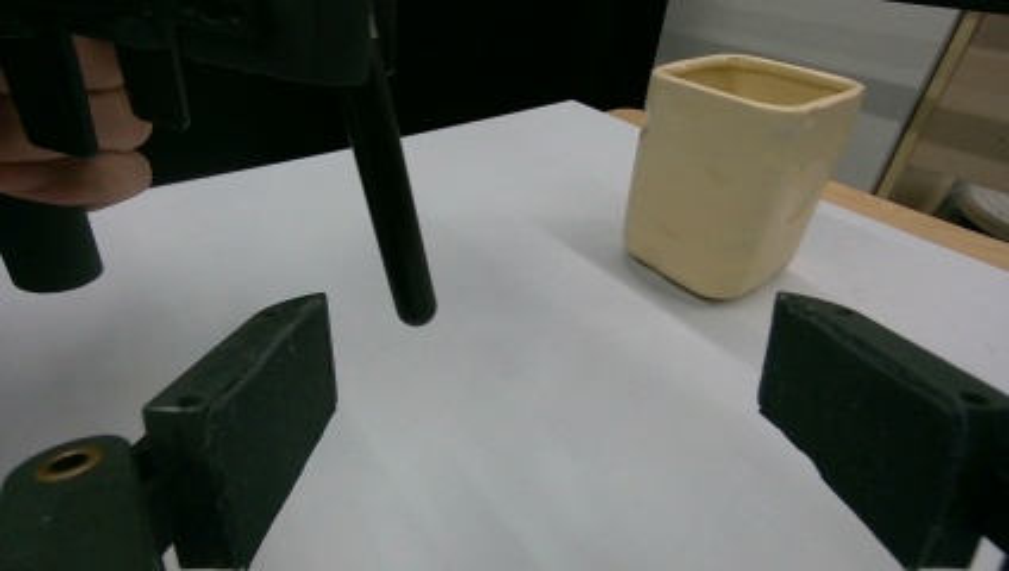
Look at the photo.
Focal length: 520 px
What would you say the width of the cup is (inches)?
3.8 in
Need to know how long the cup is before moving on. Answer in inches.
5.3 in
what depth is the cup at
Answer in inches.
8.8 in
